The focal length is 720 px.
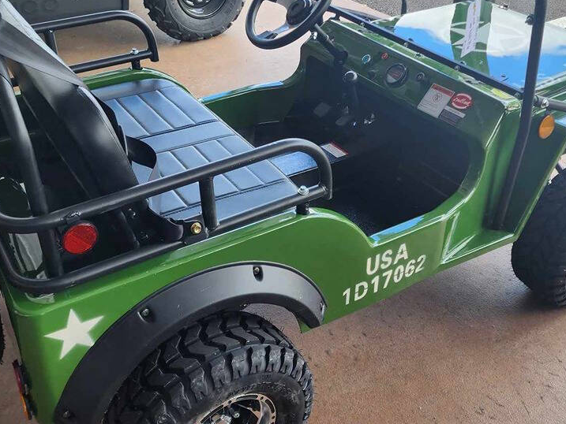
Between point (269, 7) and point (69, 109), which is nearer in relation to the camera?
point (69, 109)

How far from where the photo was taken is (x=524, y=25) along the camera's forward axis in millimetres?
2738

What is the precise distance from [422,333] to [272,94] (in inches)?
44.2

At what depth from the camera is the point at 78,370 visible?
164 centimetres

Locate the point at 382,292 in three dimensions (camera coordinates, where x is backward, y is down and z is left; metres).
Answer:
(-2.22, 0.25, -0.31)

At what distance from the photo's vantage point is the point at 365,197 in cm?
272

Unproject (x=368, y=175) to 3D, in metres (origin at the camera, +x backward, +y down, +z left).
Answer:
(-2.77, -0.14, -0.33)

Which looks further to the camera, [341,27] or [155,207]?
[341,27]

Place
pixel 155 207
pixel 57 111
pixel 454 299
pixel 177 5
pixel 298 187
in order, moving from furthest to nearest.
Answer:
pixel 177 5 → pixel 454 299 → pixel 298 187 → pixel 155 207 → pixel 57 111

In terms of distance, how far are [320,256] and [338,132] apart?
100 cm

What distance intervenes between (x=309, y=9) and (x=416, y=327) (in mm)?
1238

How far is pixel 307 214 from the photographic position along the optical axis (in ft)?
6.16

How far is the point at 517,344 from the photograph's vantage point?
2.54 meters

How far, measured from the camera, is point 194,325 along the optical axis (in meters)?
1.80

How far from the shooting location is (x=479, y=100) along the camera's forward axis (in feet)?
7.49

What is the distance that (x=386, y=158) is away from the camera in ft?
9.04

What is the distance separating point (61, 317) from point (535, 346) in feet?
5.57

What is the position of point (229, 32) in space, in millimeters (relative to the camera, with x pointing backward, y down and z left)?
(-4954, -1244, 373)

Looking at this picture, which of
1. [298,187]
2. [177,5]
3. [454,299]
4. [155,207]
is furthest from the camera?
[177,5]

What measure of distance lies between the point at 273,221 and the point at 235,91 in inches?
45.4

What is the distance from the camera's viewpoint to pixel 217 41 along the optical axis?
15.8 feet

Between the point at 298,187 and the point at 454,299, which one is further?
the point at 454,299

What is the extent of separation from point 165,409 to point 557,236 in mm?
1457
